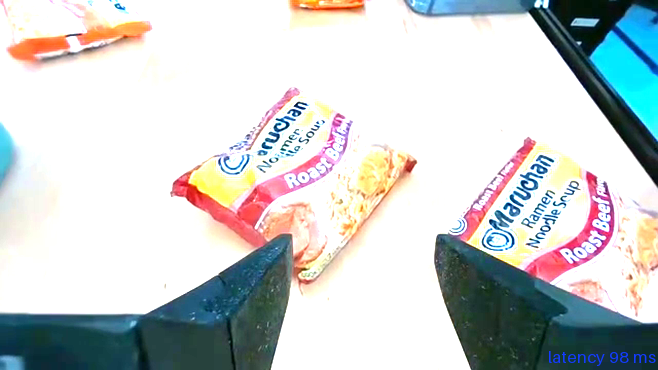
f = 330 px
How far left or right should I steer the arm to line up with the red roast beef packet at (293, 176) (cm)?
left by 3.6 centimetres
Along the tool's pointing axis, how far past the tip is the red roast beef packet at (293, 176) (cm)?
approximately 11.2 centimetres
